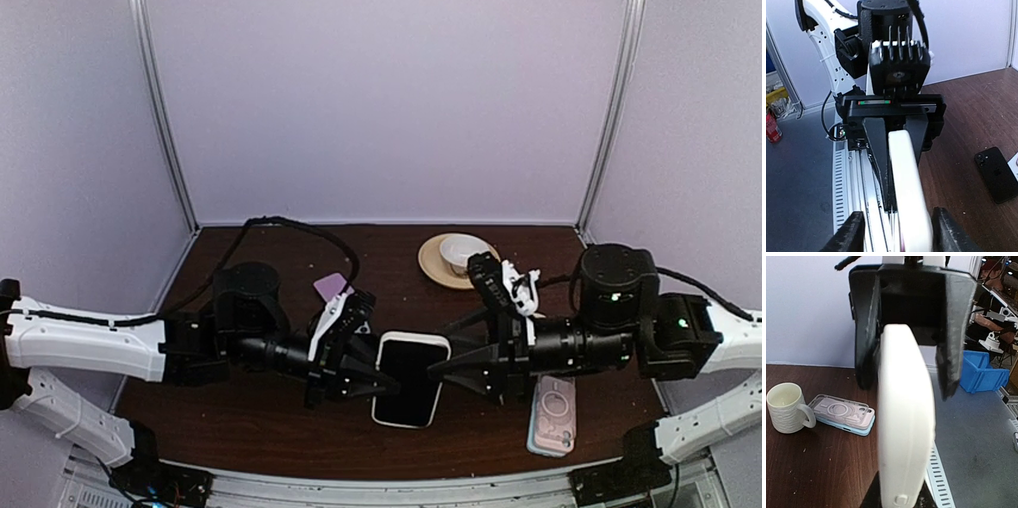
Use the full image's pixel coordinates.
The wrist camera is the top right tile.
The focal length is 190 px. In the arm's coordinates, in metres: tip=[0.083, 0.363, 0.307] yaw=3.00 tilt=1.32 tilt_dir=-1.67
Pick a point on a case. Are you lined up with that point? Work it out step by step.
Case: at (905, 196)
Where the gripper would land, going straight down: (898, 218)
Offset right in the image ≈ 0.007 m
Offset up in the image ≈ 0.001 m
Image right, in the arm's axes = (cos(yaw), sin(yaw)) = (cos(3.00), sin(3.00)) = (-0.990, 0.141)
Image up, in the arm's axes = (-sin(yaw), cos(yaw)) = (-0.141, -0.990)
Move = offset right × image right + offset up × image up = 0.007 × (-0.990, 0.141) + 0.001 × (-0.141, -0.990) = (-0.007, 0.000) m
Target = tip + move = (0.083, 0.363) + (-0.007, 0.000) = (0.076, 0.363) m
Distance to move = √((-0.007)² + 0.000²) = 0.007 m
Lined up (within 0.02 m)? 0.007 < 0.02, so yes
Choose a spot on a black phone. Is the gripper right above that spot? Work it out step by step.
Black phone: at (997, 174)
Where the gripper would land, going straight down: (898, 218)
Offset right in the image ≈ 0.195 m
Offset up in the image ≈ 0.180 m
Image right, in the arm's axes = (cos(yaw), sin(yaw)) = (cos(3.00), sin(3.00)) = (-0.990, 0.141)
Image up, in the arm's axes = (-sin(yaw), cos(yaw)) = (-0.141, -0.990)
Move = offset right × image right + offset up × image up = 0.195 × (-0.990, 0.141) + 0.180 × (-0.141, -0.990) = (-0.218, -0.151) m
Target = tip + move = (0.083, 0.363) + (-0.218, -0.151) = (-0.135, 0.212) m
Distance to move = √((-0.218)² + (-0.151)²) = 0.265 m
Lined up (within 0.02 m)? 0.265 ≥ 0.02, so no
